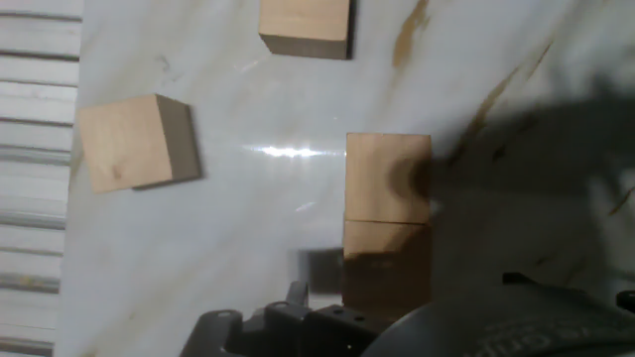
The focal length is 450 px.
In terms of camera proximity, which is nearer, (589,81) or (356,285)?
(356,285)

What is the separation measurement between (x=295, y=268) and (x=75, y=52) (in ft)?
0.691

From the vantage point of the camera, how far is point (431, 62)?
0.297 m

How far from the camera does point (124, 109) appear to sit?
255 millimetres

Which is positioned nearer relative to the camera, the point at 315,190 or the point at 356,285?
the point at 356,285

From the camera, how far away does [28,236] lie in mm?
311

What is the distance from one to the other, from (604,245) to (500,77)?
13.0 centimetres

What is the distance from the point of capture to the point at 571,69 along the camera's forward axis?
0.963 feet

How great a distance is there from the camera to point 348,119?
0.986 feet

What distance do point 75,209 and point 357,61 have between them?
8.52 inches

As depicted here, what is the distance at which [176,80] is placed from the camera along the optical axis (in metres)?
0.304

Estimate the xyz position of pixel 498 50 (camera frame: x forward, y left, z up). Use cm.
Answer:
(29.5, -11.4, 8.5)

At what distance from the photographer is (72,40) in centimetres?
30.8

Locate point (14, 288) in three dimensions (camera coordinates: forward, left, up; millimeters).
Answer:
(312, 215, -75)

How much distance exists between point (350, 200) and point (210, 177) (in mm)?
106

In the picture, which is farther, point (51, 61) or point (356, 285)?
point (51, 61)

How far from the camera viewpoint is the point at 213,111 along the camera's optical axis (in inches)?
11.96

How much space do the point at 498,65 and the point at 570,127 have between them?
0.202 feet

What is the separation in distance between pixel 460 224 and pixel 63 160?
274mm

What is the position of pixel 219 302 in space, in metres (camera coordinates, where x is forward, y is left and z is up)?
(0.307, 0.071, -0.084)

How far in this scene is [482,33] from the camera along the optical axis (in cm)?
29.5
